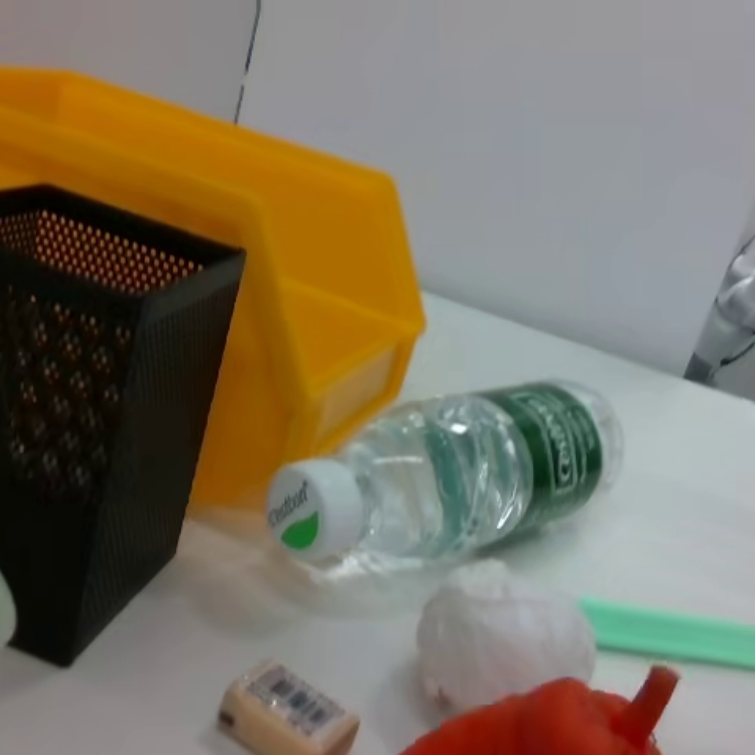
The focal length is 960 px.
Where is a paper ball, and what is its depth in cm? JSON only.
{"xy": [507, 642], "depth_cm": 26.1}
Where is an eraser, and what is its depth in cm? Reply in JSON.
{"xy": [288, 711], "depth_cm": 25.4}
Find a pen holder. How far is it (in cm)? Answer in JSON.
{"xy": [43, 425], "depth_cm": 24.1}
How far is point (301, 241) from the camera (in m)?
0.445
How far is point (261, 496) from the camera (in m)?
0.350
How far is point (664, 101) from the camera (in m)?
0.684
